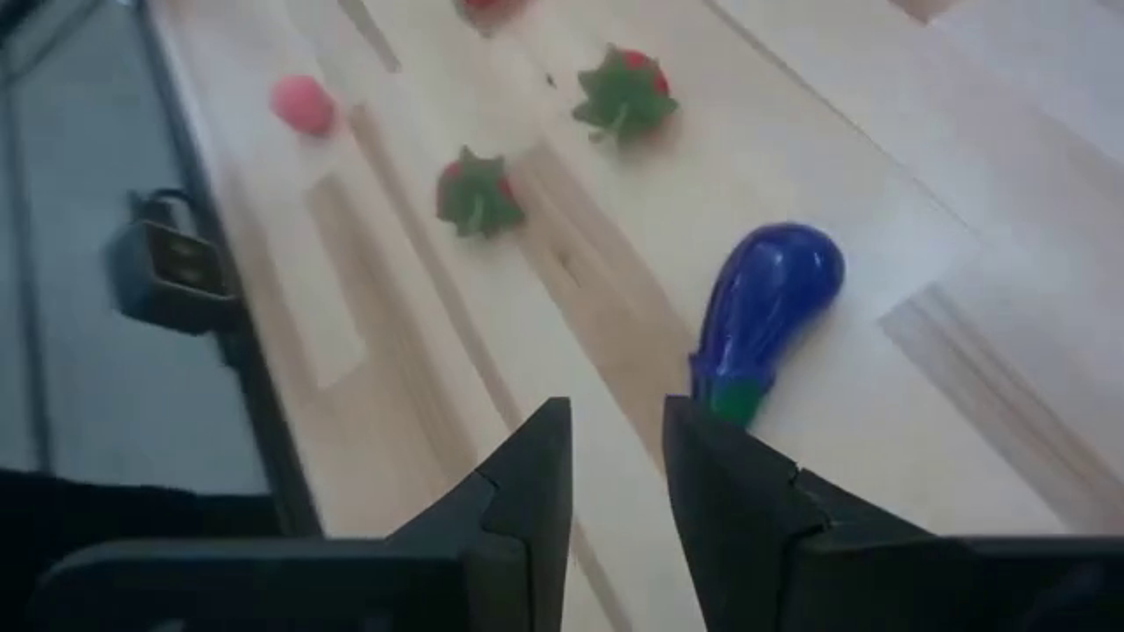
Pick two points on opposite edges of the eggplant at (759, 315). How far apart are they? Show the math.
Actual span: about 3.0 cm
Edges: (715, 286), (792, 338)
Span in the image = sqrt((792 - 715)^2 + (338 - 286)^2) = 93 px
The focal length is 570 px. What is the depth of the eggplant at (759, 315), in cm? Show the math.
Depth = focal length * actual span / span in the image = 570 * 3.0 / 93 = 18.4 cm
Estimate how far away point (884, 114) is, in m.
0.211
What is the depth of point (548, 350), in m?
0.234
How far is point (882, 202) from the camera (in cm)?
20.2
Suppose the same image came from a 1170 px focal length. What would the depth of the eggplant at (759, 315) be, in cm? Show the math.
Depth = focal length * actual span / span in the image = 1170 * 3.0 / 93 = 37.7 cm
